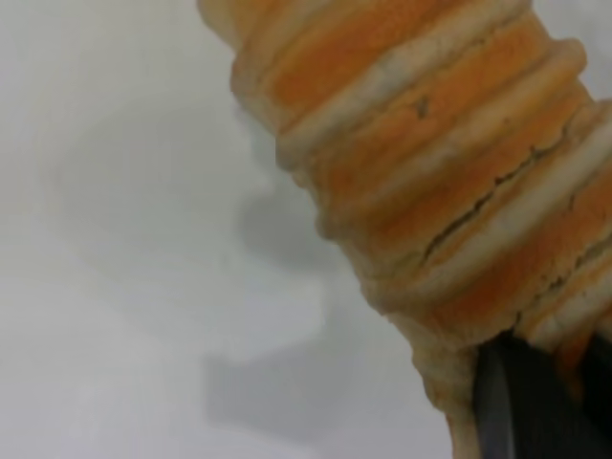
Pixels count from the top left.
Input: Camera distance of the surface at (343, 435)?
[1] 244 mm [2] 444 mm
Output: [1]
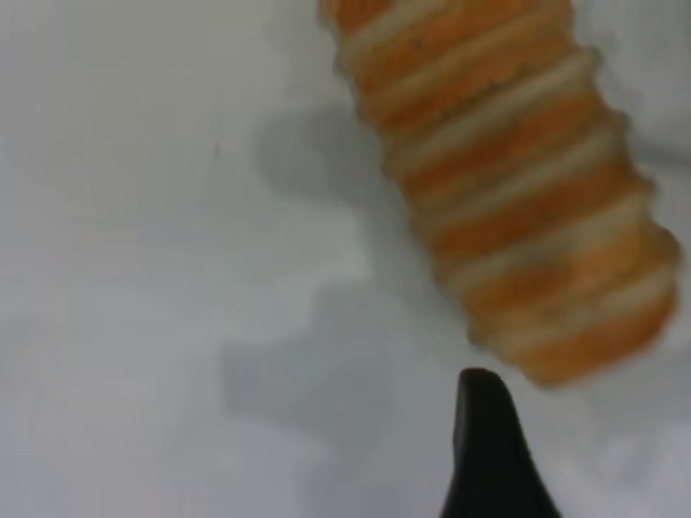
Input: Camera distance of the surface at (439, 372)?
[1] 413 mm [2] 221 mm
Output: [2]
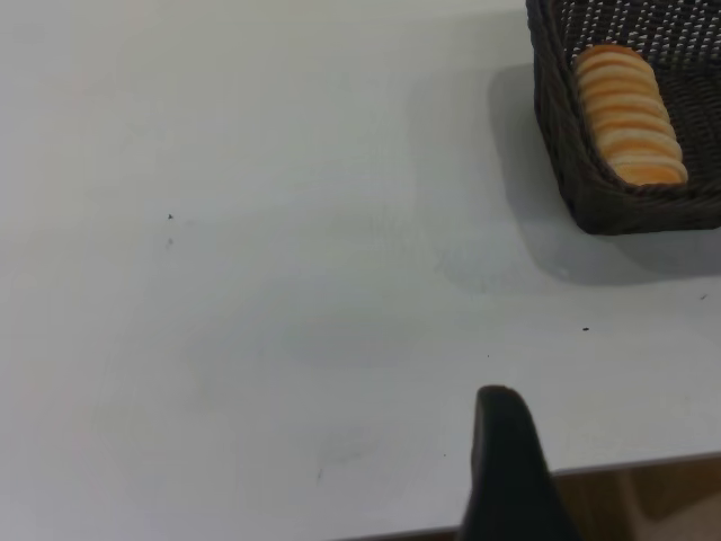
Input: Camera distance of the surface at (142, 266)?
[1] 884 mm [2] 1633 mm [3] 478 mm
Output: [3]
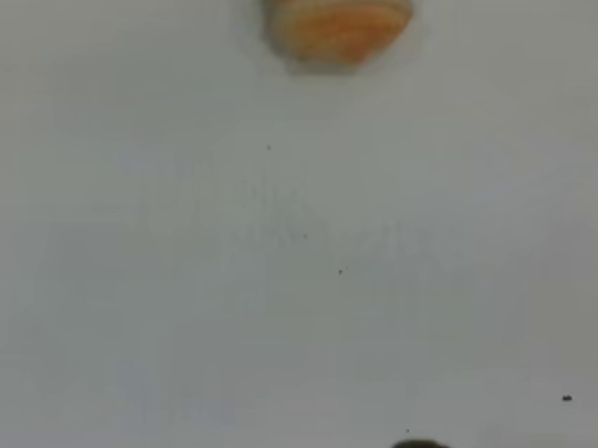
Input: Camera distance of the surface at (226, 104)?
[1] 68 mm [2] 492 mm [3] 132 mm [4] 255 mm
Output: [2]
